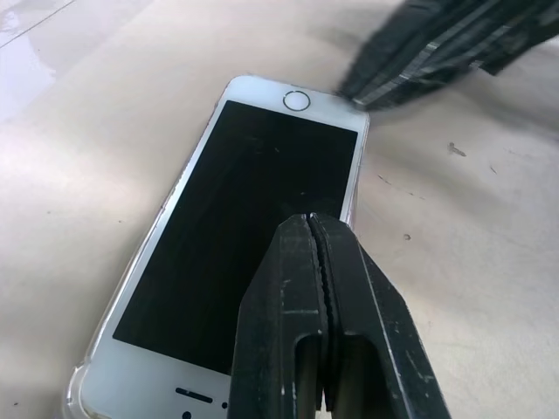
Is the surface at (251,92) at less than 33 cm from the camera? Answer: Yep.
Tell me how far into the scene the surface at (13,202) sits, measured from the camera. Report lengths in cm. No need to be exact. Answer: 12 cm.
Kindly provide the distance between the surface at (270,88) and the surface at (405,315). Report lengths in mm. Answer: 108 mm.
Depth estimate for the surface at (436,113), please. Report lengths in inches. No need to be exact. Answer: 6 in.
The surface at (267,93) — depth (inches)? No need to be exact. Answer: 5 in.
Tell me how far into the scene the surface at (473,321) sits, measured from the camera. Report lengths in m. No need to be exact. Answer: 0.11 m.
